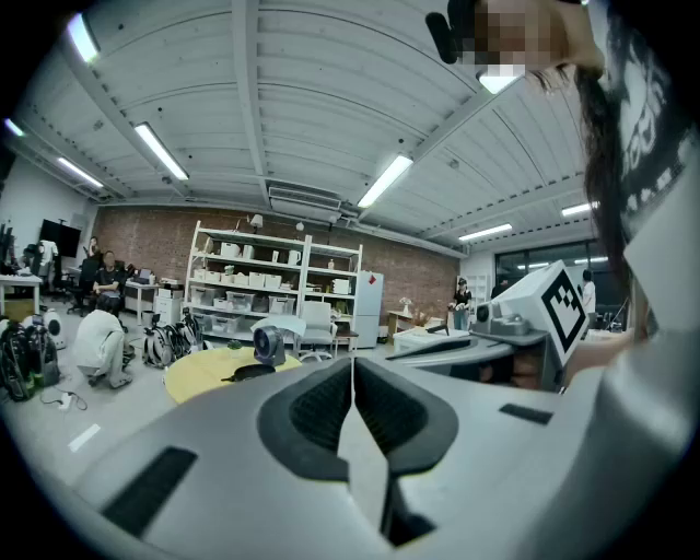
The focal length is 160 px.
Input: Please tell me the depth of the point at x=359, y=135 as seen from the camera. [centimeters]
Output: 156.0 centimeters.
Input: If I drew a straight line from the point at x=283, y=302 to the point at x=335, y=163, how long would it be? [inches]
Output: 88.2 inches.
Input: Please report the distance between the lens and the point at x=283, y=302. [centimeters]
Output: 249.9 centimeters.
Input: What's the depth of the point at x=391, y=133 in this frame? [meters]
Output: 1.491 meters.
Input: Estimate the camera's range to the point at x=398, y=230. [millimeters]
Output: 4183 millimeters.
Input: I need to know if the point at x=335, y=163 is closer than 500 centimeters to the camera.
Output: Yes.
